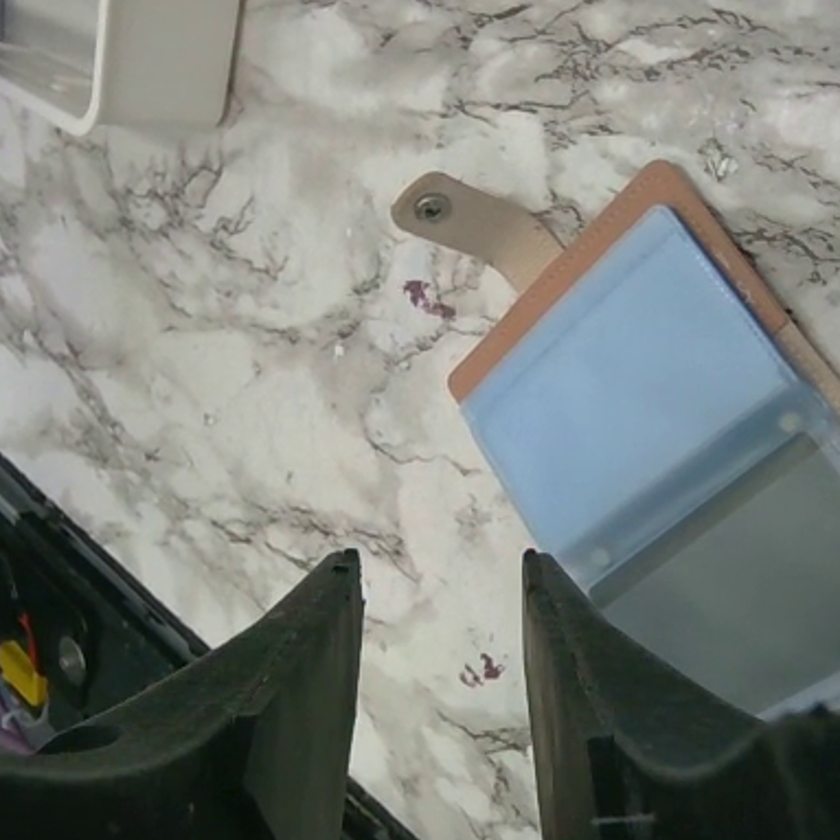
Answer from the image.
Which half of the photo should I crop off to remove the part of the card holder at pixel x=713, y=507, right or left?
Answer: right
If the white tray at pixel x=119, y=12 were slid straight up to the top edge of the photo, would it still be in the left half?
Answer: yes
